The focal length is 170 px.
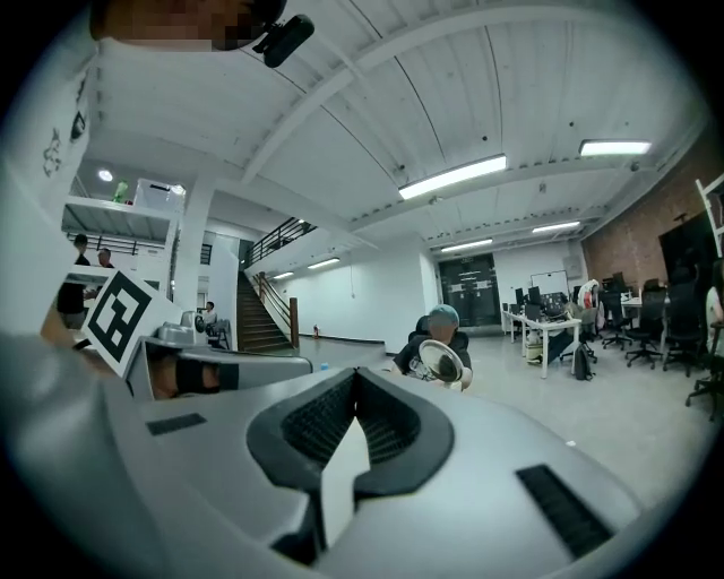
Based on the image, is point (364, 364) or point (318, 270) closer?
point (364, 364)

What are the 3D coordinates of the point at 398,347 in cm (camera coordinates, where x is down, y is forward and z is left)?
(142.0, 377.9, -89.5)

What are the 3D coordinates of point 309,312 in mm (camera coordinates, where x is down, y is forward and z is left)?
(881, 5578, 1702)

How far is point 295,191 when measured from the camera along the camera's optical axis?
2181mm

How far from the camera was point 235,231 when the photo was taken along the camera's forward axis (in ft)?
22.73

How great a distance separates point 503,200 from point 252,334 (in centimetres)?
597.9

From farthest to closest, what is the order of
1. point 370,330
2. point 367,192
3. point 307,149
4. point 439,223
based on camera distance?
point 370,330 → point 439,223 → point 367,192 → point 307,149

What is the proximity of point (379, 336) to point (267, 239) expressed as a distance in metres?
5.36

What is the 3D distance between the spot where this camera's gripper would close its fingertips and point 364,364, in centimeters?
345.5

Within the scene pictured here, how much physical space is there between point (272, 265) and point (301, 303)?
5.484ft

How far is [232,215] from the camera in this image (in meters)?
5.74

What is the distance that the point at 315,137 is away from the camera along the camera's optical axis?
136.5 centimetres

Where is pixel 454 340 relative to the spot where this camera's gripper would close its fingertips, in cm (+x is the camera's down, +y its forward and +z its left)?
(33.9, 100.1, -68.3)

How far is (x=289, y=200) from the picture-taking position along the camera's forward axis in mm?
2165

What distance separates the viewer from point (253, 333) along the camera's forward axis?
370.4 cm

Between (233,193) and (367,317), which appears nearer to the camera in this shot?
(233,193)

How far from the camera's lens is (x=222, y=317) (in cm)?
322.1

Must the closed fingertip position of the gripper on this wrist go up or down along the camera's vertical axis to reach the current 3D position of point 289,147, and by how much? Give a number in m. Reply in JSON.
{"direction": "up", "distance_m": 1.521}

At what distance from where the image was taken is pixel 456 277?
4849 millimetres

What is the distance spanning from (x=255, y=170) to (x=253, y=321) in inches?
146.81

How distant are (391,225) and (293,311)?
3134 millimetres

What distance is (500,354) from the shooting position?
2.81 m

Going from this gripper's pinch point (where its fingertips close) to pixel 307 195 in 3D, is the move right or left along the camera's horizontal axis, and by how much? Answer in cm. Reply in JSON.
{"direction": "left", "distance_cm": 77.4}

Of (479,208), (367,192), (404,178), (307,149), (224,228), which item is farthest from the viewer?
(224,228)

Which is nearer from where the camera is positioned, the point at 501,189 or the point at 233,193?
the point at 233,193

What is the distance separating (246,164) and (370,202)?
185.1cm

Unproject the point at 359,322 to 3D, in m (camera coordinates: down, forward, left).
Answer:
(0.963, 4.456, 0.024)
